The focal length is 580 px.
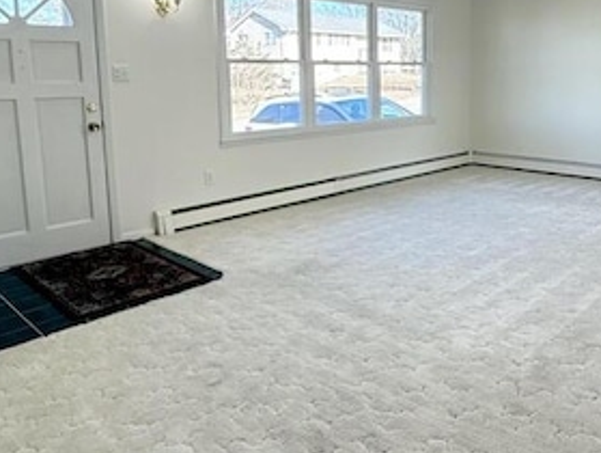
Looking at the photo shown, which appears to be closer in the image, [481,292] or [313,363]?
[313,363]

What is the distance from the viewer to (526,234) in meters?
4.34

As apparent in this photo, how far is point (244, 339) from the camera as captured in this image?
118 inches

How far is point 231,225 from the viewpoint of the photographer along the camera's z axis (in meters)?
5.06

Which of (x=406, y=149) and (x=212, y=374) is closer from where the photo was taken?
(x=212, y=374)

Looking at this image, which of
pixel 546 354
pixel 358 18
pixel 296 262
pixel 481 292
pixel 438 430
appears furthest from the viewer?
pixel 358 18

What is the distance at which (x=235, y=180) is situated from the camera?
528 cm

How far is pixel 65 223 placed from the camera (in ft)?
14.6

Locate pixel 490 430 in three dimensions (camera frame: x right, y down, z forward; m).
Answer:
(0.71, 0.73, 2.15)

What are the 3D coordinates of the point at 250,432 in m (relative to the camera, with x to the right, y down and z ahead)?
(-0.15, 0.73, 2.30)

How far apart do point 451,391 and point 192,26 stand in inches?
141

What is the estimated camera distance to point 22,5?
3.97m

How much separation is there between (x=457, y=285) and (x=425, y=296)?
0.85 feet

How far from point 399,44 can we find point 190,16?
2706 mm

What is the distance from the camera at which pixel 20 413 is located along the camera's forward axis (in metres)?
2.57

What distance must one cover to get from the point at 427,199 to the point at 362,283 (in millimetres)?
2316

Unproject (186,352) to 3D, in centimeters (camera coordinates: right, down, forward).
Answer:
(-50, 56, 292)

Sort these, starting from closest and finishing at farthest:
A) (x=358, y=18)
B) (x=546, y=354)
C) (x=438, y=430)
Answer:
(x=438, y=430) → (x=546, y=354) → (x=358, y=18)

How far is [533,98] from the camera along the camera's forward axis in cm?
652

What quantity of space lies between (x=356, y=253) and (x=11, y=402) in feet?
7.26

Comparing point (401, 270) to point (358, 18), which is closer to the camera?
point (401, 270)

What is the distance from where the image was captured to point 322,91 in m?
5.77

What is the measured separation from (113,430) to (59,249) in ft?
7.77
